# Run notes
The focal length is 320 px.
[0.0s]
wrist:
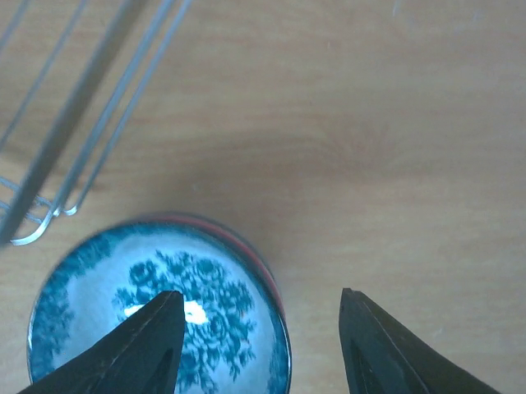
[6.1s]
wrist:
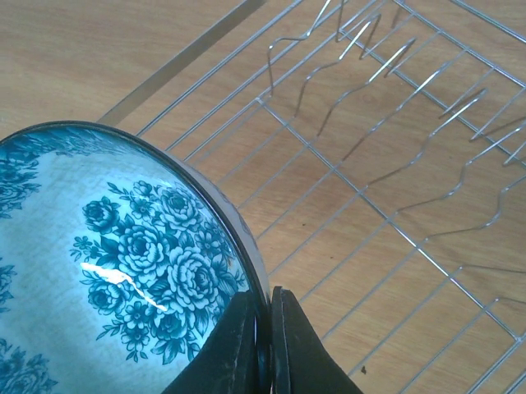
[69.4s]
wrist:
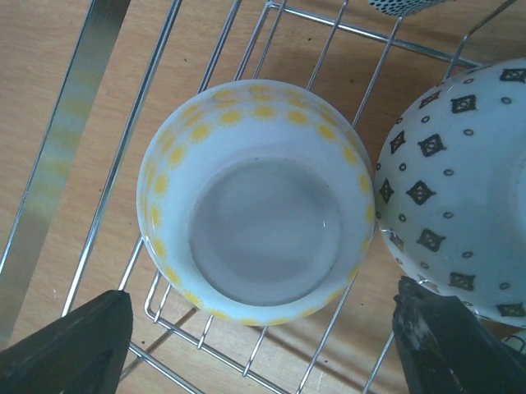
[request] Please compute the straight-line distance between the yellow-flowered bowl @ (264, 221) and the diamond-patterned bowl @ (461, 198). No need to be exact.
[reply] approx 7 cm
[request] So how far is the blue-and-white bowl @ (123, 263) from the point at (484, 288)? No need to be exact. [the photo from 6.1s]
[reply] I'd say 27 cm.
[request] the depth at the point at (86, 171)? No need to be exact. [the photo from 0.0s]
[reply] Close to 23 cm.
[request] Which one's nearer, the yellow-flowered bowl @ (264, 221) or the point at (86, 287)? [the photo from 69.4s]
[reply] It's the yellow-flowered bowl @ (264, 221).
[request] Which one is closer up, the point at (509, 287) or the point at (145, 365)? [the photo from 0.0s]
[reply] Should be the point at (145, 365).
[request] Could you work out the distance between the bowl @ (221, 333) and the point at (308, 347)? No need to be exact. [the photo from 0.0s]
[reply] 9 cm
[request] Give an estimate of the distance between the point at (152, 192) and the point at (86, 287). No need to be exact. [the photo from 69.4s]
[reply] About 16 cm, straight-line.
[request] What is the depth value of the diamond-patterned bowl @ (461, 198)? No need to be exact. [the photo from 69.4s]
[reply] Close to 11 cm.
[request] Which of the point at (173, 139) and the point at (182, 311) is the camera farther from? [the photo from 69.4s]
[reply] The point at (182, 311) is the more distant one.
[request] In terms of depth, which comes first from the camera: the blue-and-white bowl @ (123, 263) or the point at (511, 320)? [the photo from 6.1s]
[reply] The blue-and-white bowl @ (123, 263), by the look of it.
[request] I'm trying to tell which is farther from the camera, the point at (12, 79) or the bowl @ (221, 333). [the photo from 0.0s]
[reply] The point at (12, 79) is the farther one.
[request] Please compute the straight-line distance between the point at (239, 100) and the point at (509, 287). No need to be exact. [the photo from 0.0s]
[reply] I'd say 26 cm.
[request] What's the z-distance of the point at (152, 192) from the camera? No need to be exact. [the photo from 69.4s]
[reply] That's 13 cm.
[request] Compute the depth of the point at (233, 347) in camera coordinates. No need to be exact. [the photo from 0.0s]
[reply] The depth is 17 cm.
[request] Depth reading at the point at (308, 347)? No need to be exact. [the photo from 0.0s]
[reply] I'd say 24 cm.
